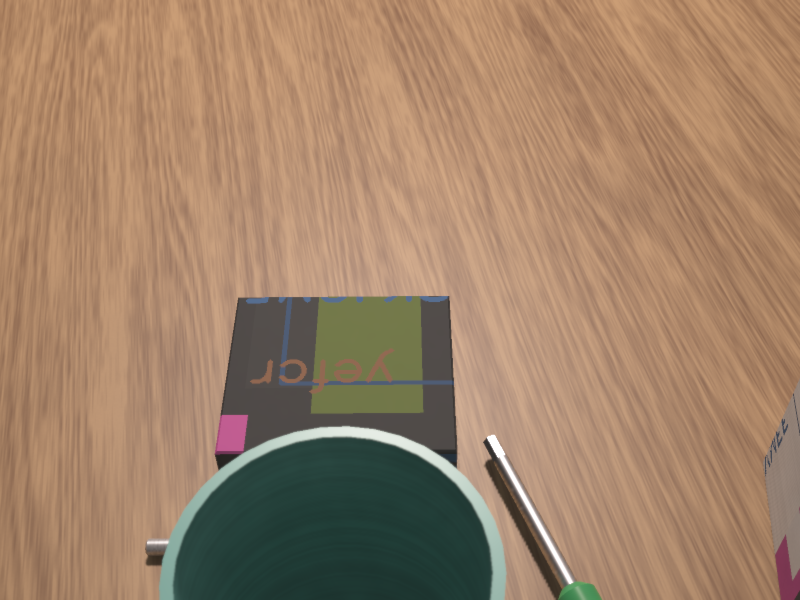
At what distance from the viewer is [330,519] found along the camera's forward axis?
27.9cm

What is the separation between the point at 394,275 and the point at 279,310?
0.070 meters

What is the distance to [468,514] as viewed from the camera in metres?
0.243

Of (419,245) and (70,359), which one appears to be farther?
(419,245)

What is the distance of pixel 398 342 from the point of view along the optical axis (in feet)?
1.247

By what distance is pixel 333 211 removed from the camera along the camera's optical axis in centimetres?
47.3

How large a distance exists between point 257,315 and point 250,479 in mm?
146

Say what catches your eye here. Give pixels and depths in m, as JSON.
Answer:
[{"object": "box", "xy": [339, 370], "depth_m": 0.371}]

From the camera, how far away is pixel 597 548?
350 mm

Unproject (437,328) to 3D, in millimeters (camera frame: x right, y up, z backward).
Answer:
(14, -11, -385)

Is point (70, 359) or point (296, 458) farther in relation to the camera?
point (70, 359)

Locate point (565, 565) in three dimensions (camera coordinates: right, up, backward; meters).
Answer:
(0.055, -0.088, -0.334)

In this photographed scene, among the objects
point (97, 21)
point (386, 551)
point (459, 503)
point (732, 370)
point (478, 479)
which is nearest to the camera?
point (459, 503)

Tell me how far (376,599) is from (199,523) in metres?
0.091

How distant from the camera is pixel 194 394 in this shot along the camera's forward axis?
15.68 inches

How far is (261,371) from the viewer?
1.217ft

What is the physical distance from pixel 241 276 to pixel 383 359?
100 millimetres

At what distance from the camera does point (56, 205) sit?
0.478 m
